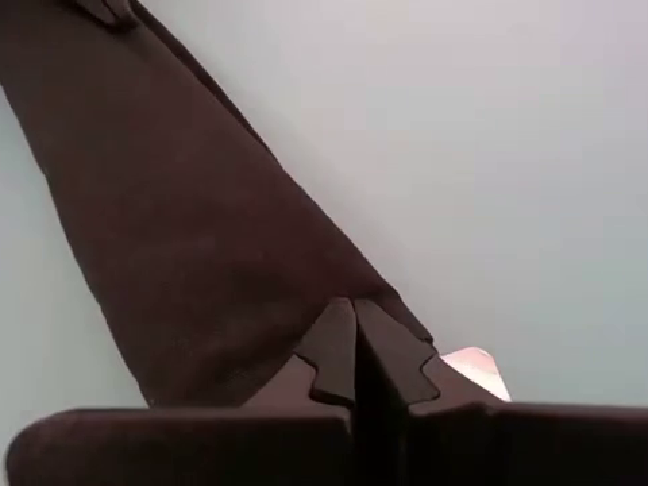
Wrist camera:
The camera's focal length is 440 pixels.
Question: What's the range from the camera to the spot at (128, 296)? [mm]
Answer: 140 mm

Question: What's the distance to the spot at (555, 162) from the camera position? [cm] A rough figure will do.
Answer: 18 cm

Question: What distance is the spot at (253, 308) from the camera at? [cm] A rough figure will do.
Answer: 13 cm

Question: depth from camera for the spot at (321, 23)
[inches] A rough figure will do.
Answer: 8 in

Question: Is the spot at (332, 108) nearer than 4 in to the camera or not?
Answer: Nope

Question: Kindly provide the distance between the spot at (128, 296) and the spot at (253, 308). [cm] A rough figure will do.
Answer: 4 cm

